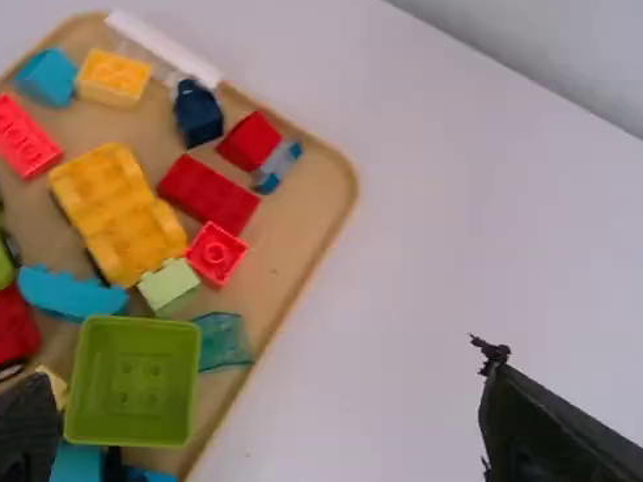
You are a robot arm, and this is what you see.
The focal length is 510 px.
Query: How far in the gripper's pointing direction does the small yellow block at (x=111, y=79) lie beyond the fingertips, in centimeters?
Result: ~30.6 centimeters
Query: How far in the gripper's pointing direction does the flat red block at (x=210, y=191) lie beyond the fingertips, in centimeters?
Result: ~24.8 centimeters
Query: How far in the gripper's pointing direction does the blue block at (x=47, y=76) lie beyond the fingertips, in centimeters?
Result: ~29.6 centimeters
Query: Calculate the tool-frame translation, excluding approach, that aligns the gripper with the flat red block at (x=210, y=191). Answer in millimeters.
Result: Left: 39 millimeters / down: 69 millimeters
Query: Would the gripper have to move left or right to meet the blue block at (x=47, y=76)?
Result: Left
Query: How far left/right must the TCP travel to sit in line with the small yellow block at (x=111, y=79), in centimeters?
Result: Left: 11.3 centimeters
